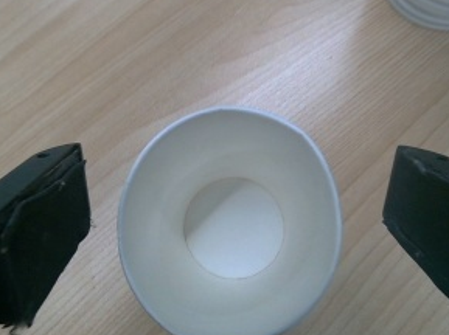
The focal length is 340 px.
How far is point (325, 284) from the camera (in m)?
0.098
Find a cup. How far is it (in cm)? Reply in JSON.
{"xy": [229, 228], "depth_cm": 18.4}
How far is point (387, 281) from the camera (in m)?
0.171
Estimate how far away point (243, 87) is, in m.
0.202
